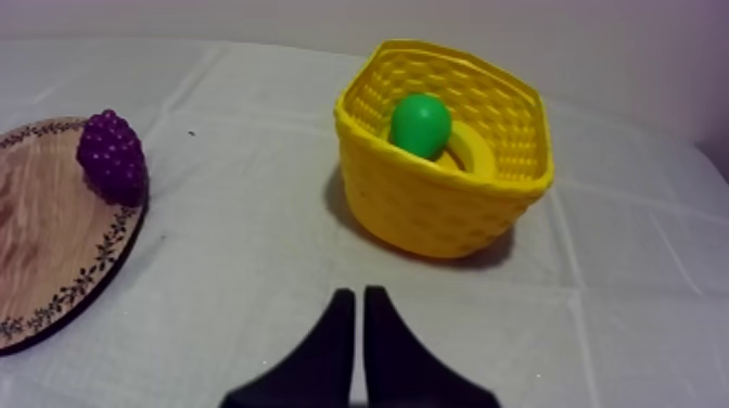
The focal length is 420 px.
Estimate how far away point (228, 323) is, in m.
0.28
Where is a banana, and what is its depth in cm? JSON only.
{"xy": [478, 152], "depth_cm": 42.7}
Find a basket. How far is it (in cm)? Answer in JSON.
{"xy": [434, 206], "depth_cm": 29.8}
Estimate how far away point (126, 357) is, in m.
0.24
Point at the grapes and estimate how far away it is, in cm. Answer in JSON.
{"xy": [112, 157], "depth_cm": 30.1}
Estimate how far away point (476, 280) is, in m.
0.34
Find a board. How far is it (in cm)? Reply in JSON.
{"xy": [45, 228], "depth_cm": 29.2}
